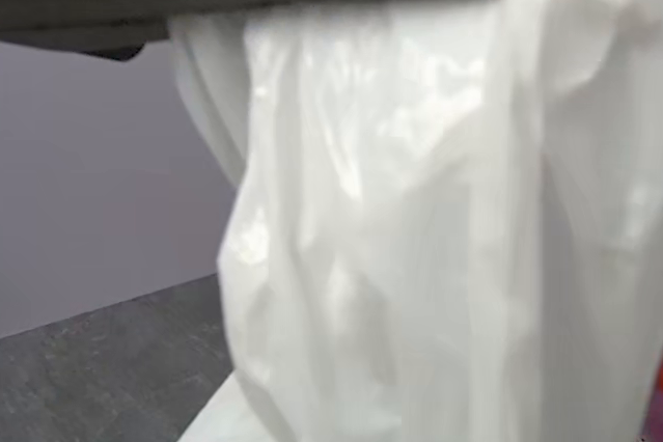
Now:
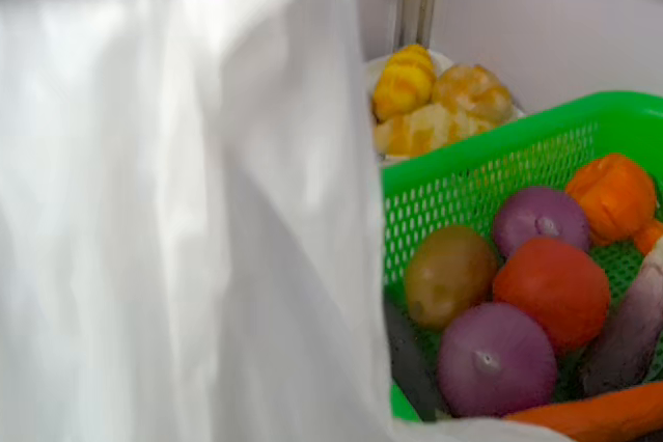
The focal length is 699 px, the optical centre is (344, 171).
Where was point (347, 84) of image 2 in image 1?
moved
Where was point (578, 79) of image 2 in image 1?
out of view
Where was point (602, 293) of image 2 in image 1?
out of view
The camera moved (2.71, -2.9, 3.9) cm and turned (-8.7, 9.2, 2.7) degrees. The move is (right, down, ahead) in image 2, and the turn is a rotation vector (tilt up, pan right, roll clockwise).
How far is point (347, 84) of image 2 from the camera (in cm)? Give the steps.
Same point in image 1: it moved, so can't triangulate
Depth by eye ~ 7.0 cm
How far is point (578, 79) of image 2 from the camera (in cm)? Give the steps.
Same point in image 1: out of view, so can't triangulate
Depth by eye ~ 66.9 cm
